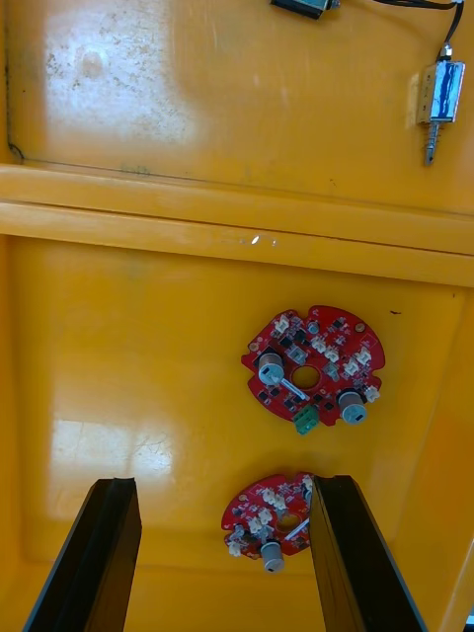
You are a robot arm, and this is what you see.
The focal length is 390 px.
what depth is pixel [293, 370] at
In meters, please.
0.266m

Who's closer to the camera, pixel [191, 534] or pixel [357, 154]?
Pixel [357, 154]

Which object has the greater depth, pixel [100, 337] or pixel [150, 39]?
Pixel [100, 337]

Where along the depth axis is pixel [51, 359], counting from the camera, in meters?
0.265m

In three-dimensional space, how far apart are pixel [57, 37] and pixel [51, 359], in meters?
0.195m

How far do you reckon pixel [100, 337] is from pixel [293, 370], in meters?
0.133m

